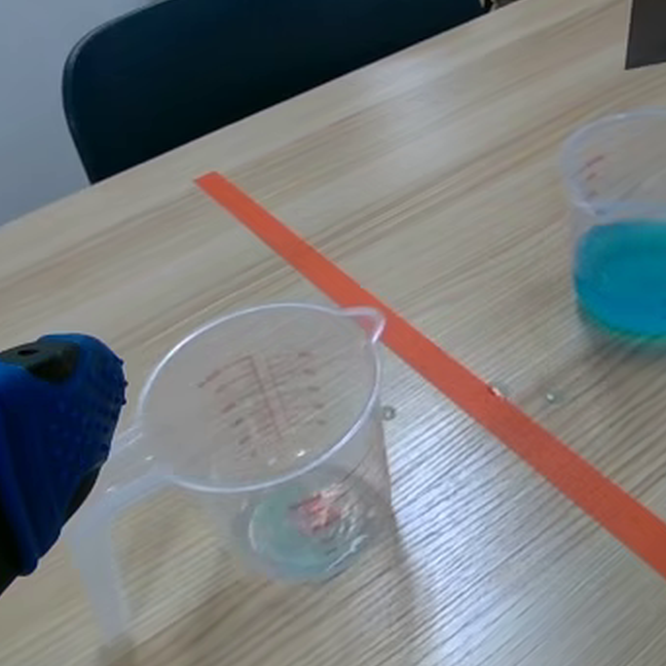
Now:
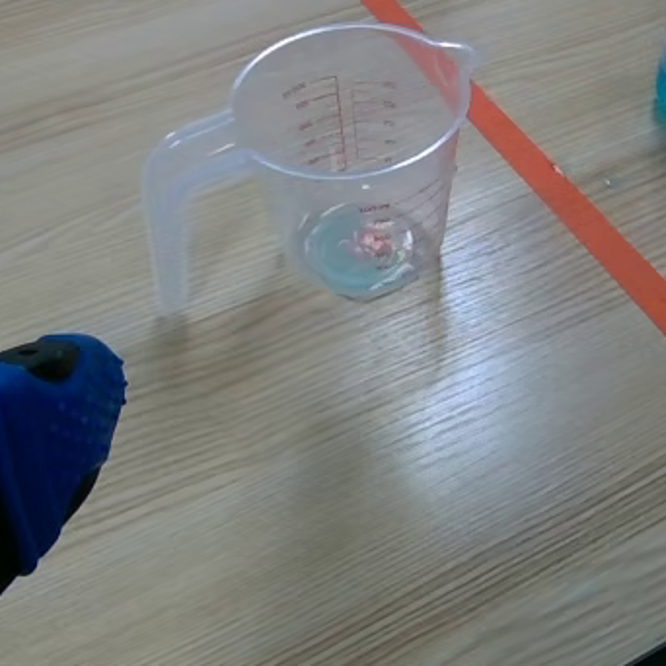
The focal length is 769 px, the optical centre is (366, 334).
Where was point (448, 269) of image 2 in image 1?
[404, 528]
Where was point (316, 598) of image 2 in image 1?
out of view
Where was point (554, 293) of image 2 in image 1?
[519, 534]
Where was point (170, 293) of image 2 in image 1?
[109, 618]
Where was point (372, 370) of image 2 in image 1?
out of view
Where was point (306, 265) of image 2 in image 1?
[250, 561]
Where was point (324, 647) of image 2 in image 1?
out of view
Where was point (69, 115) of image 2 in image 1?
out of view
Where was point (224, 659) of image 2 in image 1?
out of view
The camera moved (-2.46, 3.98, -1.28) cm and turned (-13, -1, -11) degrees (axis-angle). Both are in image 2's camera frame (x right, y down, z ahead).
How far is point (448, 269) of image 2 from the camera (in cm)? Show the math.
Same point in image 1: (404, 528)
Lens distortion: small
With the camera's turn undone = (404, 528) rotated by (13, 1, 11) degrees = (396, 355)
Parallax in y = 355 - 269 = 86 px
Pixels from centre = 355 - 334 = 21 px
Depth = (focal length × move down - pixels from centre × move ahead) / parallax = (769 × 3.98 - 21 × (-1.28)) / 86 = (3060.62 - (-26.88)) / 86 = 3087.5 / 86 = 35.9 cm
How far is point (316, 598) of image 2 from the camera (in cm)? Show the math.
Same point in image 1: out of view, so can't triangulate
Depth by eye ≈ 27.1 cm
